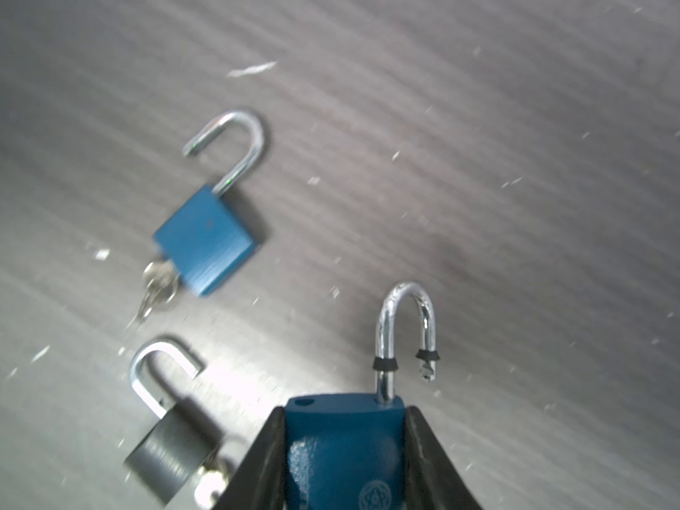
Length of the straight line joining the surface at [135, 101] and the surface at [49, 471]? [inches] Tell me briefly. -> Roughly 7.3 inches.
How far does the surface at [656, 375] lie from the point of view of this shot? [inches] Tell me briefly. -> About 5.4 inches.
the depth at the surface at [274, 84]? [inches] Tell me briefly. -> About 5.8 inches.
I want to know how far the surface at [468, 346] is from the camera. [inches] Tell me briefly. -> It's roughly 5.5 inches from the lens.
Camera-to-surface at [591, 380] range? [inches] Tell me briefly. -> About 5.4 inches from the camera.
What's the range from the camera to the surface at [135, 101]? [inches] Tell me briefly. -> Close to 5.9 inches.
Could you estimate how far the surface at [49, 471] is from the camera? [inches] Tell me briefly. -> I'd estimate 5.9 inches.
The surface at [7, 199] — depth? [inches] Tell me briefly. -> The depth is 6.0 inches.
